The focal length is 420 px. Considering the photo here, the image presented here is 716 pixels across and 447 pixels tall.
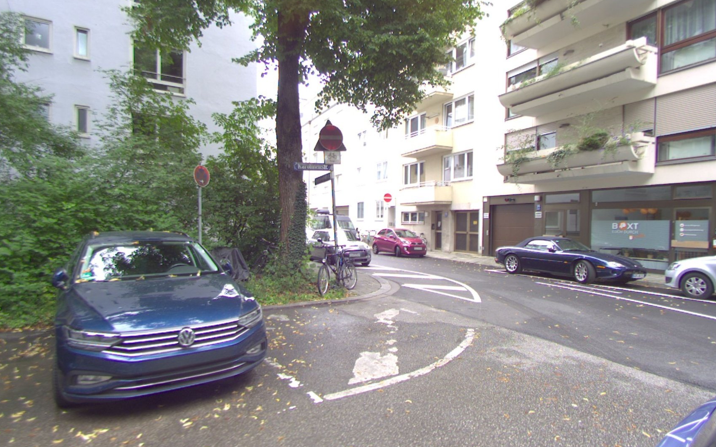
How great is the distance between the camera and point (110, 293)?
145 inches

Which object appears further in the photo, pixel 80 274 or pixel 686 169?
pixel 686 169

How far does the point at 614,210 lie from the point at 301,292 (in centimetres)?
1343

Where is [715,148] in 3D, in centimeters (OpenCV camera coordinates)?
(1054, -214, 1266)

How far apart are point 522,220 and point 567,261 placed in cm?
684

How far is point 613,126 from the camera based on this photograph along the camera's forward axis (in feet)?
49.3

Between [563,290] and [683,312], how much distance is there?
249 centimetres

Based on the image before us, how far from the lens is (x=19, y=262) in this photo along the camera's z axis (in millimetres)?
6660

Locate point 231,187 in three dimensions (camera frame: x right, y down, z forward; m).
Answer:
(-3.55, -0.96, 11.61)

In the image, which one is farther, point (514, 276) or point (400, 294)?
point (514, 276)

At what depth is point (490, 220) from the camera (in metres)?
20.4

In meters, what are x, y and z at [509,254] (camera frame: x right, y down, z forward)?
(5.16, 1.00, 14.33)

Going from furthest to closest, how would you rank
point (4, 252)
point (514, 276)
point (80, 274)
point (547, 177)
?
point (547, 177) → point (514, 276) → point (4, 252) → point (80, 274)

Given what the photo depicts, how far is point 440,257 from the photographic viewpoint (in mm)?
20789

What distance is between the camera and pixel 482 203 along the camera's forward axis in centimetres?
2092

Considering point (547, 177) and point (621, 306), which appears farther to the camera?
point (547, 177)

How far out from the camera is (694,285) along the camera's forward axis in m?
9.64

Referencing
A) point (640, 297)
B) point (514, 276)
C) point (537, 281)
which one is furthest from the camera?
point (514, 276)

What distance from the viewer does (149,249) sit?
16.0 feet

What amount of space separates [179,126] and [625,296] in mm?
10798

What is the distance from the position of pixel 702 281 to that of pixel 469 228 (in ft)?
41.9

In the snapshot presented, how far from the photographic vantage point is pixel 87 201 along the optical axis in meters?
7.51

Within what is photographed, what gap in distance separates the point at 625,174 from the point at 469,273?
6.59 metres
